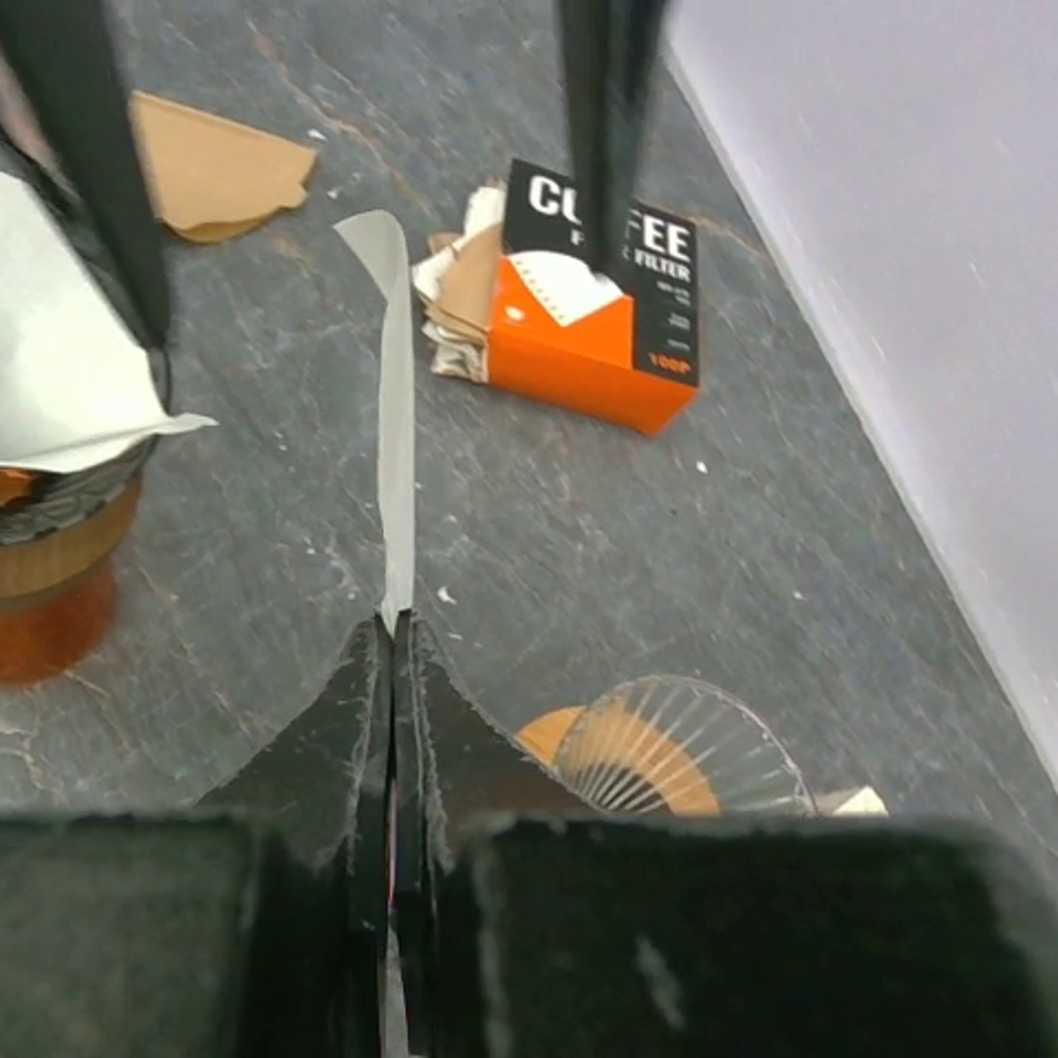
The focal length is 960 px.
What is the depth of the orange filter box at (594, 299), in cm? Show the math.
Physical size ≈ 12.5 cm
Endpoints: (499, 270), (697, 332)
Size in the image = √((697 − 499)² + (332 − 270)²) = 207 px
Depth = focal length × physical size ÷ size in the image = 960 × 12.5 ÷ 207 = 58.0 cm
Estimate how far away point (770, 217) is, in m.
0.717
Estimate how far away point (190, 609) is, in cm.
46.6
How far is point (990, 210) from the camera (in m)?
0.588
